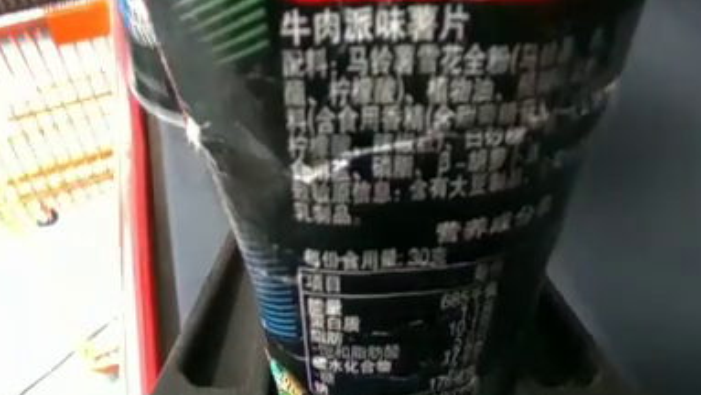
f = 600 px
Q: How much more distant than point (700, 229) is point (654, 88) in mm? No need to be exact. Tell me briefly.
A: Roughly 73mm farther from the camera.
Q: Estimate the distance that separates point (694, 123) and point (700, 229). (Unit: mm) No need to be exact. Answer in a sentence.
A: The distance is about 77mm.
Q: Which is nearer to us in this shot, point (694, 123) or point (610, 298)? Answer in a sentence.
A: Point (610, 298) is the nearer one.
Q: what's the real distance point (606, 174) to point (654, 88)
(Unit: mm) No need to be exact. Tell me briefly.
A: 81mm or so.
